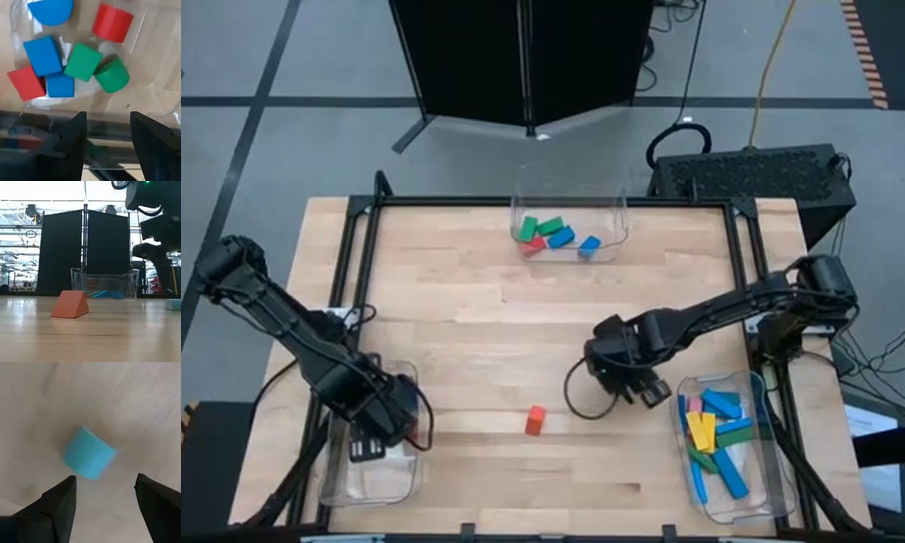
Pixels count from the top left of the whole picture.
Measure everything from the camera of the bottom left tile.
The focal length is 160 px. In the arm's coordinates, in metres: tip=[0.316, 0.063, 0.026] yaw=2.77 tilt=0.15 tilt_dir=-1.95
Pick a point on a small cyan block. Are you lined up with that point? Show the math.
Small cyan block: at (88, 460)
Going straight down, the gripper lands at: (104, 471)
Gap right in the picture ≈ -0.013 m
Gap up in the picture ≈ 0.010 m
Picture right, in the arm's axes = (cos(yaw), sin(yaw)) = (cos(2.77), sin(2.77)) = (-0.932, 0.363)
Picture up, in the arm's axes = (-sin(yaw), cos(yaw)) = (-0.363, -0.932)
Move = gap right * picture right + gap up * picture up = -0.013 * (-0.932, 0.363) + 0.010 * (-0.363, -0.932) = (0.008, -0.014) m
New position = tip + move = (0.316, 0.063) + (0.008, -0.014) = (0.324, 0.049) m
Length of the move = sqrt(0.008^2 + (-0.014)^2) = 0.016 m
Lined up (within 0.02 m)? 0.016 < 0.02, so yes
